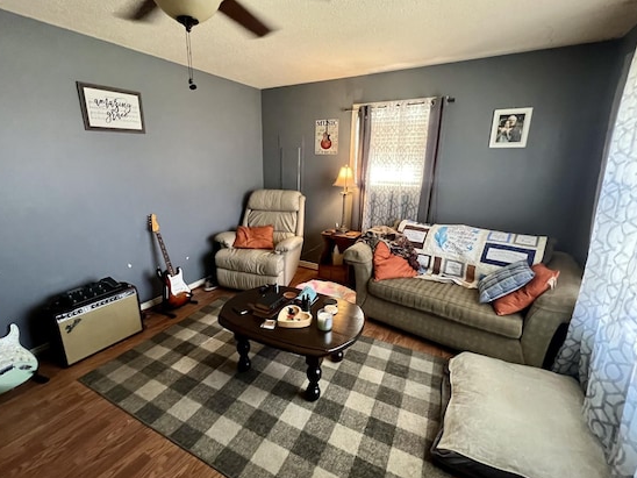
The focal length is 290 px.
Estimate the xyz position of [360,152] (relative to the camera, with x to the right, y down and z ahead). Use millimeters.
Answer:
(471, -994, 3404)

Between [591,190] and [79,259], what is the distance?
4.23 metres

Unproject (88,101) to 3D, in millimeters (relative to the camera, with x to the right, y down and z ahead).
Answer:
(-1816, -1077, 2168)

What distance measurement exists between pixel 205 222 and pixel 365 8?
255 cm

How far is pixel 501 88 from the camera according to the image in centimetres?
273

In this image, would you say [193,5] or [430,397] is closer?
[193,5]

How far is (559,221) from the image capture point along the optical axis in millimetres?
2707

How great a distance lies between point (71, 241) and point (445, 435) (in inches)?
112

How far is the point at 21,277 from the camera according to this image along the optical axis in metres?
1.92

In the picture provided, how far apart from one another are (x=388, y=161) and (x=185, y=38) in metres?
2.21

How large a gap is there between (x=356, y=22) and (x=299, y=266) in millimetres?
2861

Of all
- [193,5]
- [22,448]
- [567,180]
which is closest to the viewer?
[193,5]

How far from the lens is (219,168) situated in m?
3.42

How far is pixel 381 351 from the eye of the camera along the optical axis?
2277mm

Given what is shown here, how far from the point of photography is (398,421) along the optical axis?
1.65 m

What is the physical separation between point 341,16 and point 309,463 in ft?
8.45

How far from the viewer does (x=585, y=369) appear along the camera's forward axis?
1.76 metres

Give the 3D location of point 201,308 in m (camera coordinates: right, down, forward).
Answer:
(-1.18, 0.70, 2.81)

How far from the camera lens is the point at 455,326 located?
7.36 feet

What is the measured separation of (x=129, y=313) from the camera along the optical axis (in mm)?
2264

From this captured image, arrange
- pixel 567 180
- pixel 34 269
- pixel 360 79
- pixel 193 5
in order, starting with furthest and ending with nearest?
pixel 360 79, pixel 567 180, pixel 34 269, pixel 193 5

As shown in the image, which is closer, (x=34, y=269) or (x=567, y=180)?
(x=34, y=269)
